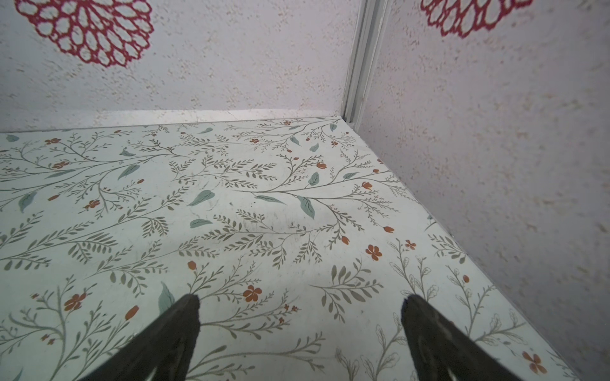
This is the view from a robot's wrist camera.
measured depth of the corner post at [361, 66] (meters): 0.445
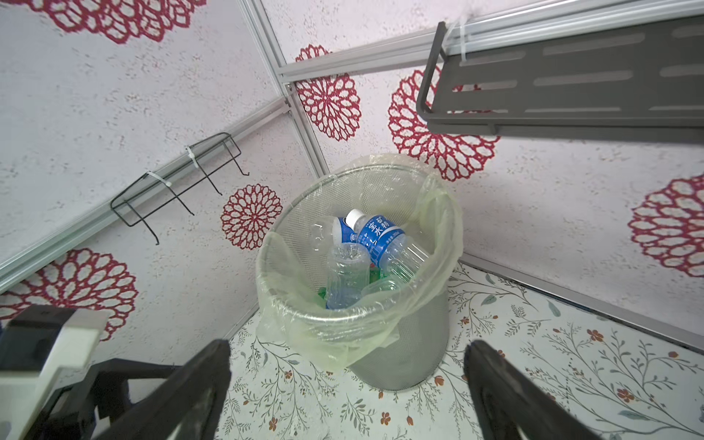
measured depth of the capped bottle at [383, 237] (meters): 0.361
